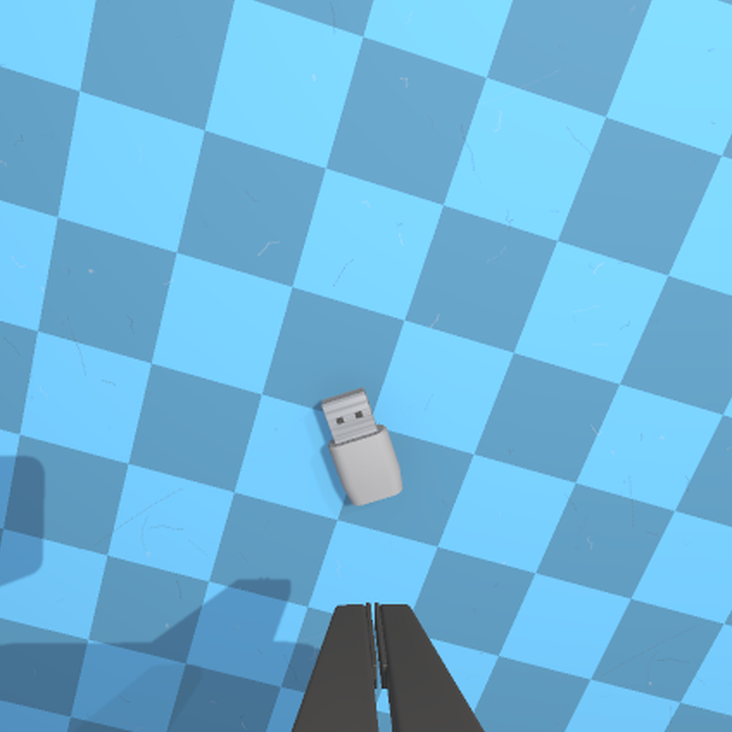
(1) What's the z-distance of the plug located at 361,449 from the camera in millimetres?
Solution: 195 millimetres
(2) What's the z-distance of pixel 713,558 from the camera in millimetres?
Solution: 218 millimetres
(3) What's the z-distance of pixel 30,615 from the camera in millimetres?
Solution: 215 millimetres
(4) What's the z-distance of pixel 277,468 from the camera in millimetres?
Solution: 204 millimetres
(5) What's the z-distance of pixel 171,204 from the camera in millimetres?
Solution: 183 millimetres
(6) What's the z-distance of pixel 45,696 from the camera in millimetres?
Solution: 223 millimetres
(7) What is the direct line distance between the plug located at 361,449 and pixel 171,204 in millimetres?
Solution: 80 millimetres
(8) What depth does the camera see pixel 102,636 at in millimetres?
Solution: 218 millimetres
